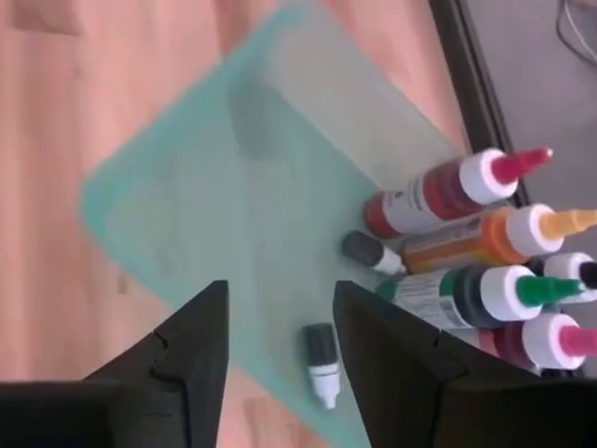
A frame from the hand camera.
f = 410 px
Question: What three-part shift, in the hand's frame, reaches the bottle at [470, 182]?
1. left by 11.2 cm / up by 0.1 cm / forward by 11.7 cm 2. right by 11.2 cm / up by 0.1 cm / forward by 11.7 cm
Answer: 2

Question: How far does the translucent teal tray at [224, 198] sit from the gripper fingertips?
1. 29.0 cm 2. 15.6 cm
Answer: 2

